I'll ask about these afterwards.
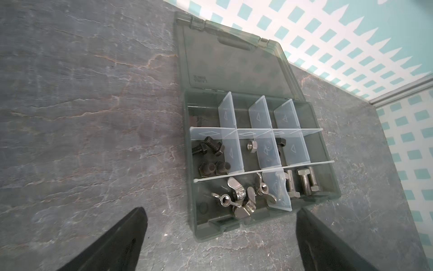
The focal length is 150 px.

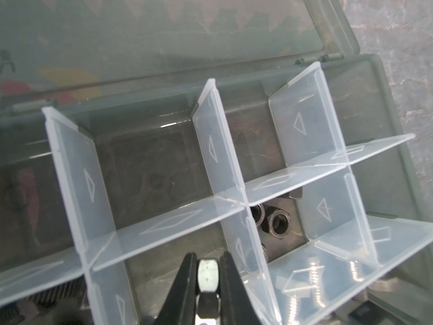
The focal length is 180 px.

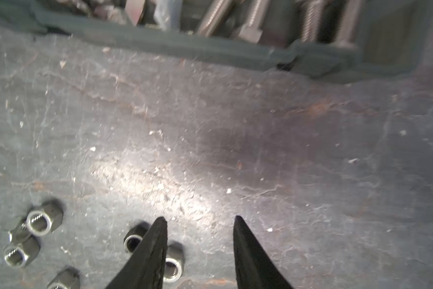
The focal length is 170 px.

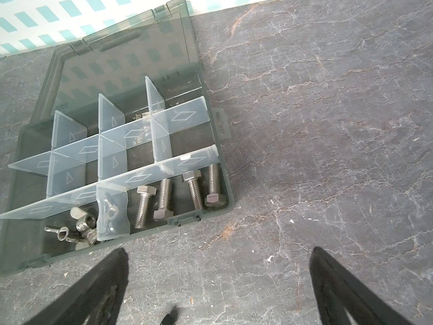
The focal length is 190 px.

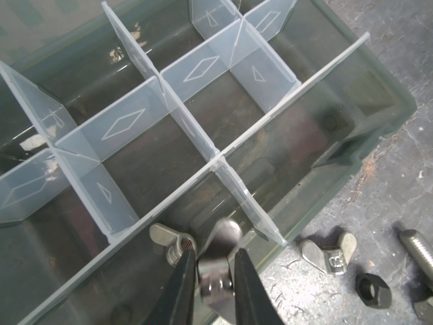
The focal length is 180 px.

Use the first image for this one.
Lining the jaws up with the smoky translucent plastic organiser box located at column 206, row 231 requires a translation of 1.6 cm left and 11.5 cm down.
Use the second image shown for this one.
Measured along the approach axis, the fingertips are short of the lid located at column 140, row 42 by 10.4 cm.
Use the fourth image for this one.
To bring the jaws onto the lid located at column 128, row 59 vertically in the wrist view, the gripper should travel 7.5 cm up.
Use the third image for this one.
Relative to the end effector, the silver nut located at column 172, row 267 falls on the left.
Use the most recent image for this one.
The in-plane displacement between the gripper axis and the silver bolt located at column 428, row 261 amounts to 18.3 cm right and 5.6 cm down.
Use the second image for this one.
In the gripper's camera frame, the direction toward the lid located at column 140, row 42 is up.
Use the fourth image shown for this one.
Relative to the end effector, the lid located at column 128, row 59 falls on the left.
